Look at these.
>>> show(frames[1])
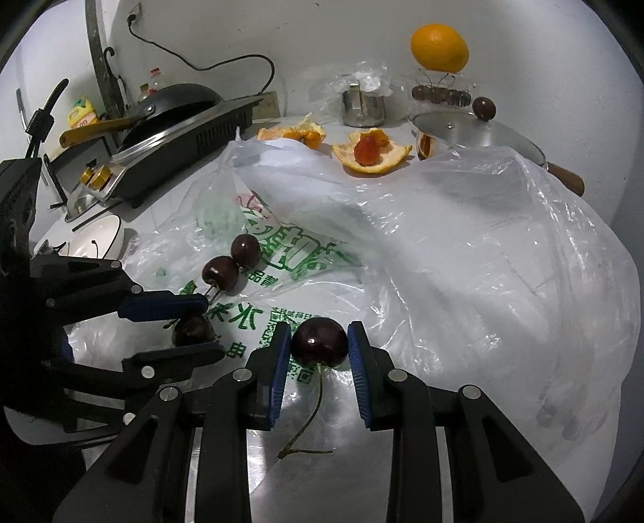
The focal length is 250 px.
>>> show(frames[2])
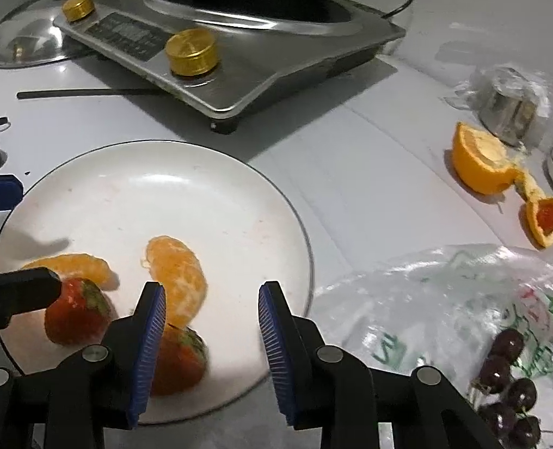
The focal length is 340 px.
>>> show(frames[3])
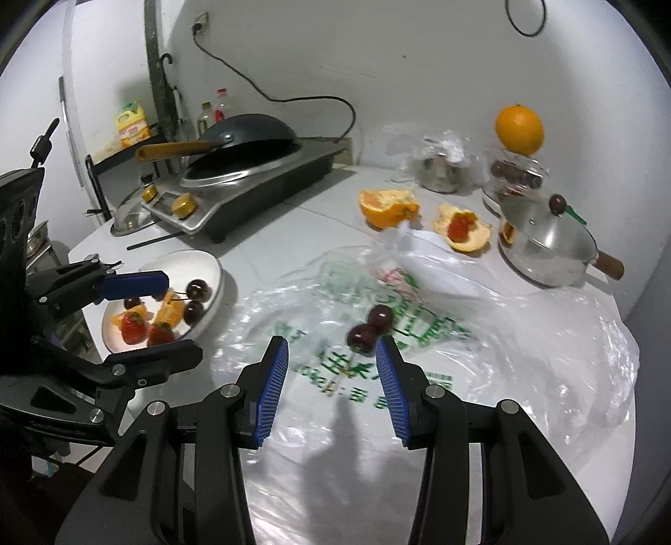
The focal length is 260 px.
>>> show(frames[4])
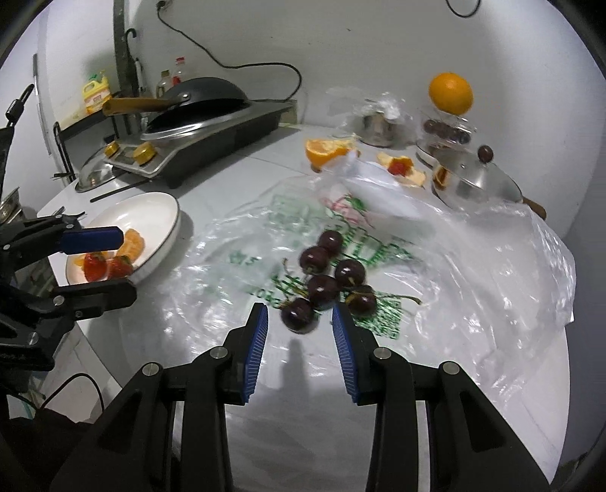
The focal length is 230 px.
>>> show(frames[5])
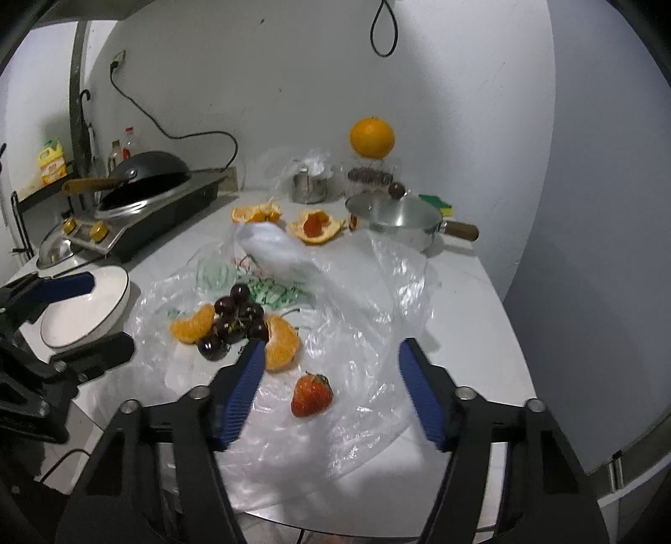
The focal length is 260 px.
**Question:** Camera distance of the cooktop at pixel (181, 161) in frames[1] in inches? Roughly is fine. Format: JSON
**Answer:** {"value_in": 15}

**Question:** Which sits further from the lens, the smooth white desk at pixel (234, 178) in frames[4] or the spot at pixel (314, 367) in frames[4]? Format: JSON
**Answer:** {"value": "smooth white desk at pixel (234, 178) in frames[4]"}

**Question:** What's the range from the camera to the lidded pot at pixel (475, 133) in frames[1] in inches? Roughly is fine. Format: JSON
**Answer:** {"value_in": 8}

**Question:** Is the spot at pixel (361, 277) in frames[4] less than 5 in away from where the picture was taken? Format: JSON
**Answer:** {"value": false}

